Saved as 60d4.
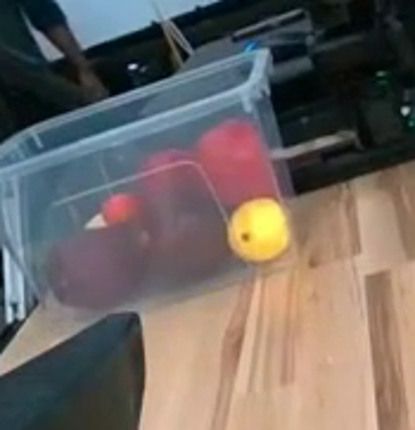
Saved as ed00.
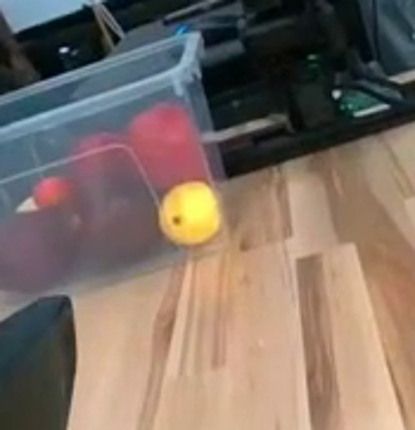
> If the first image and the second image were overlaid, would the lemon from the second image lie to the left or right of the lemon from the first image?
left
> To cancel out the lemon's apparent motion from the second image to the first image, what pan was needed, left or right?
right
